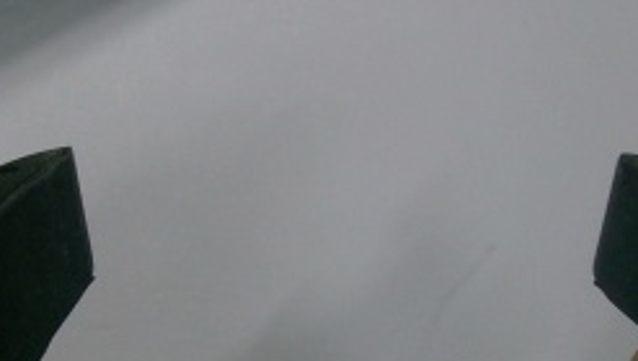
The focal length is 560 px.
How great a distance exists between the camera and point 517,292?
0.157m

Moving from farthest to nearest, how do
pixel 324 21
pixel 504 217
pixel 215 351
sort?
pixel 324 21, pixel 504 217, pixel 215 351

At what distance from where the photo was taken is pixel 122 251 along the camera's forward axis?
15.9 centimetres

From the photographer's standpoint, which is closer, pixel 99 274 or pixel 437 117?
pixel 99 274

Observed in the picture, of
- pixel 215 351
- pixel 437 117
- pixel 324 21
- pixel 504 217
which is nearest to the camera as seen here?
pixel 215 351

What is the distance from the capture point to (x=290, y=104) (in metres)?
0.194

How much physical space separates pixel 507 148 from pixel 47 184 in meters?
0.147

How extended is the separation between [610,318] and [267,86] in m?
0.129

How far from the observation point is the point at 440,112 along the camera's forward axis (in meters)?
0.195

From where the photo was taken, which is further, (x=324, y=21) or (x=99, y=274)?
(x=324, y=21)

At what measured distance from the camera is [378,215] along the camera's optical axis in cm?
17.0

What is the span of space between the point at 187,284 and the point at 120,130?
62mm

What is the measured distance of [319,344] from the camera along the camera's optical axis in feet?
0.479

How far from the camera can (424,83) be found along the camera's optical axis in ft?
0.664

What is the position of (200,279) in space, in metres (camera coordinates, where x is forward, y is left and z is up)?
(0.155, 0.033, -0.028)

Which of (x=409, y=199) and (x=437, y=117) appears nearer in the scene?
(x=409, y=199)

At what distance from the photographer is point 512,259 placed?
6.43 inches

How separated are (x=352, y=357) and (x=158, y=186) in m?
0.078

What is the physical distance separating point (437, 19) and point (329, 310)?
0.426ft

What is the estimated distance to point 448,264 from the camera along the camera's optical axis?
0.161 metres

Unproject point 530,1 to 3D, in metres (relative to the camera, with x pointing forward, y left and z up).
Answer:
(0.232, -0.087, 0.073)

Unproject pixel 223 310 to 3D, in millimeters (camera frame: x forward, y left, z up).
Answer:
(150, 26, -35)

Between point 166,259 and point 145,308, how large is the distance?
1.5 cm
